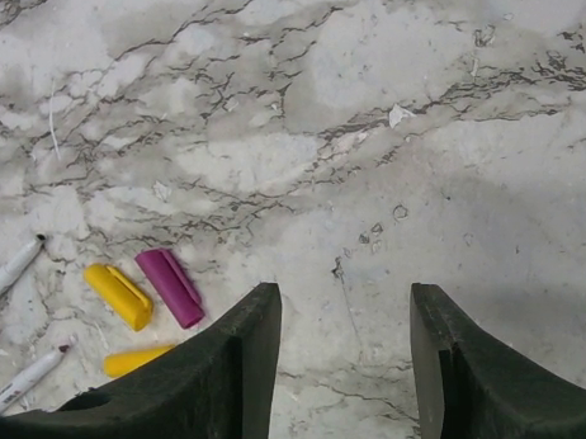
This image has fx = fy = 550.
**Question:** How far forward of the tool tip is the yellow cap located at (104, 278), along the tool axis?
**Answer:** 7.1 cm.

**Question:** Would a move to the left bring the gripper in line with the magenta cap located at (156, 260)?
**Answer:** Yep.

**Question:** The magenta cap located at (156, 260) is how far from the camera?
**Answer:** 25.4 cm.

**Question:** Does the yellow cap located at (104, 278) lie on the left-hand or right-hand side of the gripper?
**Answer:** Left.

